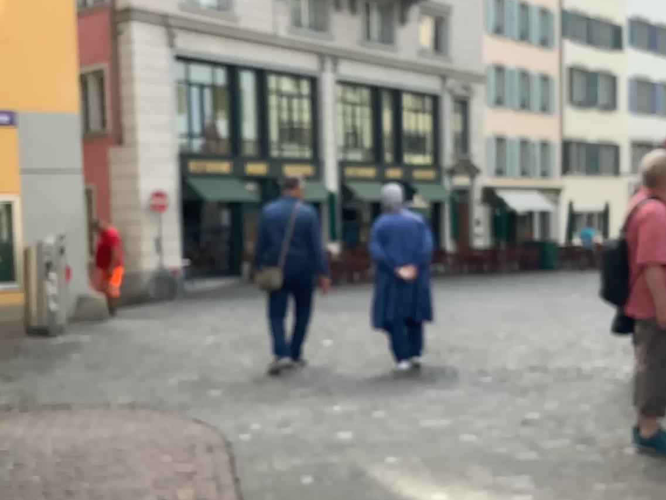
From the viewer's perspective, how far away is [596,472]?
4554 millimetres

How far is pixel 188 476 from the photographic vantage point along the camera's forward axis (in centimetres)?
489

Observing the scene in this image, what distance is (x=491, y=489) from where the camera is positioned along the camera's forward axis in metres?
4.35

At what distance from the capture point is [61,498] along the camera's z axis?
14.8ft
